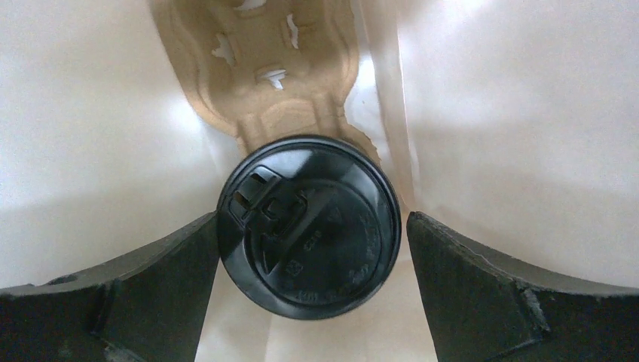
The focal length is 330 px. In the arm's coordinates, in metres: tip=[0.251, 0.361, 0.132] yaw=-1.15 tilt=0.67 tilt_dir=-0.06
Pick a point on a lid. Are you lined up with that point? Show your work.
Lid: pixel (309, 222)
Where the gripper would land, going straight down: (314, 218)
Gap right in the image ≈ -0.005 m
Gap up in the image ≈ 0.002 m
Image right, in the arm's axes = (cos(yaw), sin(yaw)) = (cos(-1.15), sin(-1.15)) = (0.408, -0.913)
Image up, in the arm's axes = (-sin(yaw), cos(yaw)) = (0.913, 0.408)
Move = gap right * image right + gap up * image up = -0.005 * (0.408, -0.913) + 0.002 * (0.913, 0.408) = (0.000, 0.005) m
New position = tip + move = (0.251, 0.361) + (0.000, 0.005) = (0.251, 0.366) m
Length of the move = sqrt(0.000^2 + 0.005^2) = 0.005 m
Lined up (within 0.02 m)? 0.005 < 0.02, so yes
